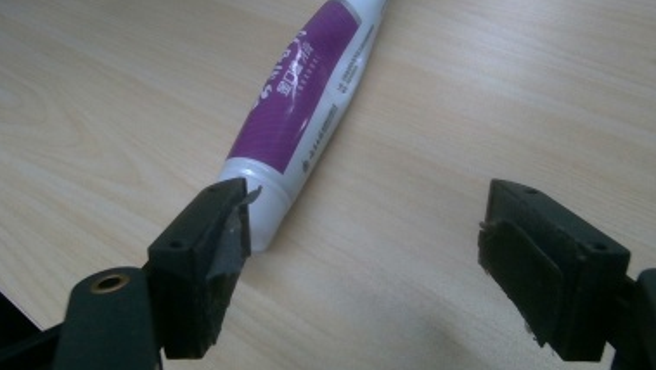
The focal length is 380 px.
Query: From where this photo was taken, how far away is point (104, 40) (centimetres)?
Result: About 23.1 centimetres
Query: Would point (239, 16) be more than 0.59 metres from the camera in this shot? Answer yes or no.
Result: No
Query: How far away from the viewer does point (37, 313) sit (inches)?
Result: About 5.5 inches
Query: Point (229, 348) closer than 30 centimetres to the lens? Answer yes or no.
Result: Yes
